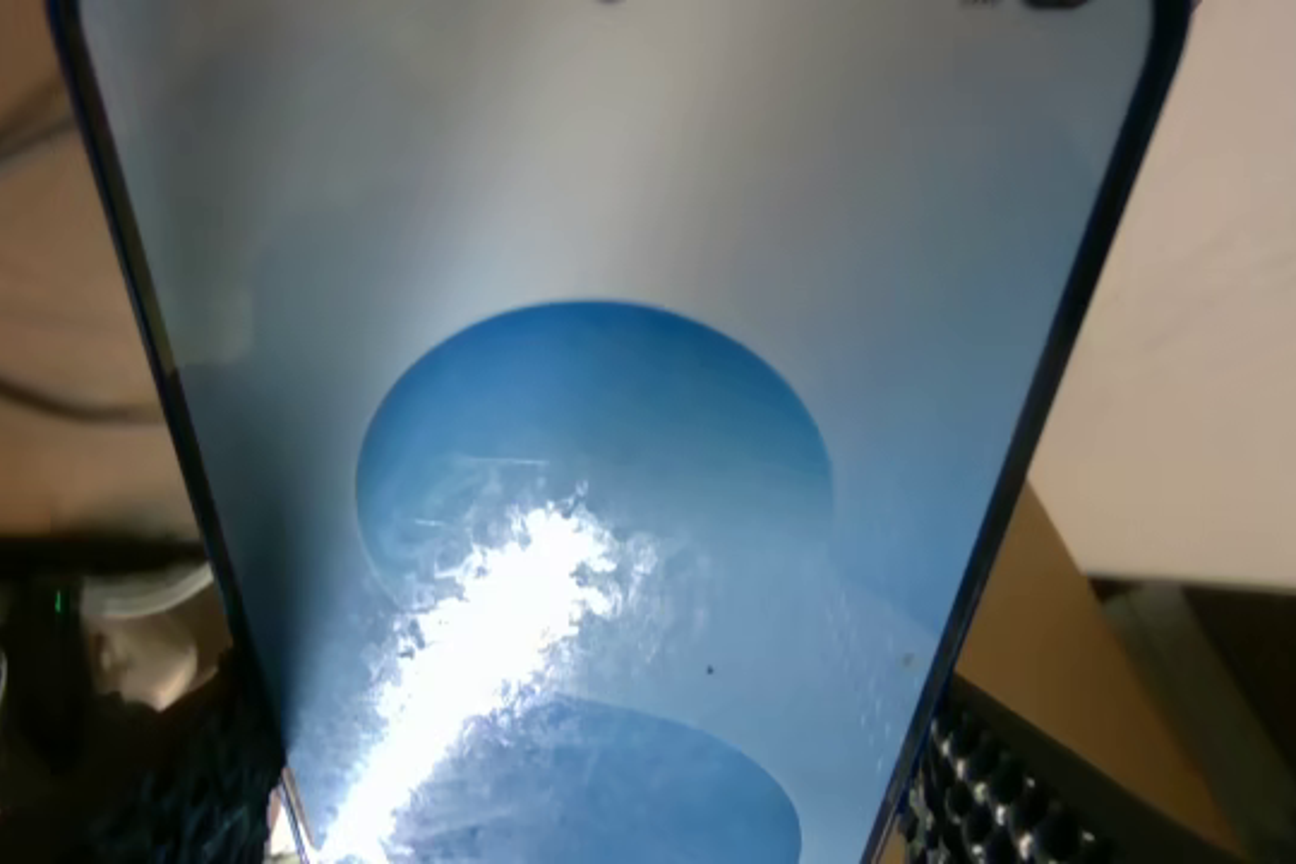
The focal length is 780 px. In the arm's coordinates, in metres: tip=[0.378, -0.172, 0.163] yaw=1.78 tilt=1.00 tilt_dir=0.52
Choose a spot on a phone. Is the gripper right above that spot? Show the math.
Phone: pixel (613, 274)
Going straight down, the gripper lands at: (586, 708)
Error right in the image: about 0.019 m
Error up in the image: about 0.039 m
Image right, in the arm's axes = (cos(yaw), sin(yaw)) = (cos(1.78), sin(1.78)) = (-0.208, 0.978)
Image up, in the arm's axes = (-sin(yaw), cos(yaw)) = (-0.978, -0.208)
Move = error right * image right + error up * image up = 0.019 * (-0.208, 0.978) + 0.039 * (-0.978, -0.208) = (-0.042, 0.010) m
Goal = tip + move = (0.378, -0.172) + (-0.042, 0.010) = (0.336, -0.162) m
Distance to move = sqrt((-0.042)^2 + 0.010^2) = 0.043 m
Lined up (within 0.02 m)? 0.043 >= 0.02, so no
